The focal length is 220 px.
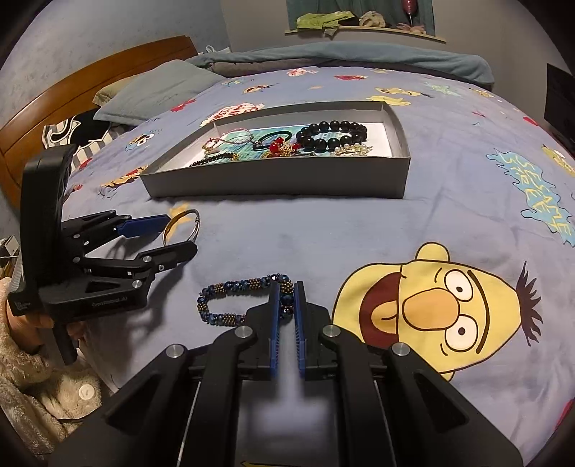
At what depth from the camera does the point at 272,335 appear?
78 mm

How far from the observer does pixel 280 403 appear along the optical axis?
0.307 ft

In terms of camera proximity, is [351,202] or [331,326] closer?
[331,326]

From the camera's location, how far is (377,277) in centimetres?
12.0

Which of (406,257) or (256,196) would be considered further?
(256,196)

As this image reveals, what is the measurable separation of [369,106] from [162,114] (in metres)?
0.753

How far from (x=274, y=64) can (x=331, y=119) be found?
1021mm

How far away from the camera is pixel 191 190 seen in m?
0.217

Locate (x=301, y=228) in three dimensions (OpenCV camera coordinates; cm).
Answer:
(1.2, -0.5, 15.7)

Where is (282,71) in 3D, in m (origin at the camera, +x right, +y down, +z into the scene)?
(-0.009, -0.807, 0.868)

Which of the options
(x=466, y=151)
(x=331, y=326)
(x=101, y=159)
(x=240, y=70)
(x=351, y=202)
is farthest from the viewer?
(x=240, y=70)

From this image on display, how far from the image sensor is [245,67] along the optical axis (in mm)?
999

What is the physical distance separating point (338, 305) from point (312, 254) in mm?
38

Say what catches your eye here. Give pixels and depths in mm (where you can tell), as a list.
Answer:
- fluffy sleeve (32, 377)
- bangle (197, 224)
- blue beaded bracelet (230, 285)
- pillow (161, 89): 767 mm

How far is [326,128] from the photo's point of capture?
10.69 inches

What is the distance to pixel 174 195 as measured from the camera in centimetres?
23.4

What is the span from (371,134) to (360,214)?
0.157m

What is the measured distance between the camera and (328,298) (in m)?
0.122
